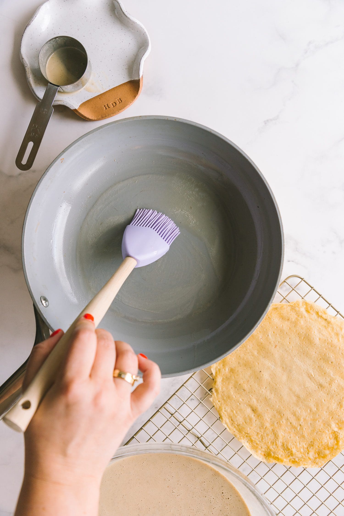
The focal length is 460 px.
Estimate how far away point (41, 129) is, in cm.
48.3
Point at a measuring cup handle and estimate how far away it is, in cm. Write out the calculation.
Pixel: (37, 128)
Edge pixels: (20, 169), (54, 84)
Size in pixels = sqrt((54 - 20)^2 + (169 - 84)^2) = 92 px
Real size: about 9.5 cm
Distance = focal length * real size / size in pixels = 460 * 9.5 / 92 = 47.5 cm
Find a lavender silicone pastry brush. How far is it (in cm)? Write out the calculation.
Pixel: (135, 254)
Edge pixels: (9, 425), (164, 215)
Size in pixels = sqrt((164 - 9)^2 + (425 - 215)^2) = 261 px
Real size: about 23.6 cm
Distance = focal length * real size / size in pixels = 460 * 23.6 / 261 = 41.6 cm
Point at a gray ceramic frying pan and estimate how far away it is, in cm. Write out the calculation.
Pixel: (193, 265)
Edge pixels: (40, 180), (272, 296)
Size in pixels = sqrt((272 - 40)^2 + (296 - 180)^2) = 259 px
Real size: about 26.7 cm
Distance = focal length * real size / size in pixels = 460 * 26.7 / 259 = 47.4 cm
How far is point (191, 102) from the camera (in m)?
0.510
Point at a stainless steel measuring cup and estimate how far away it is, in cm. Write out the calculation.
Pixel: (59, 77)
Edge pixels: (20, 170), (74, 38)
Size in pixels = sqrt((74 - 20)^2 + (170 - 38)^2) = 143 px
Real size: about 14.8 cm
Distance = focal length * real size / size in pixels = 460 * 14.8 / 143 = 47.6 cm
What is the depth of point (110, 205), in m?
0.482
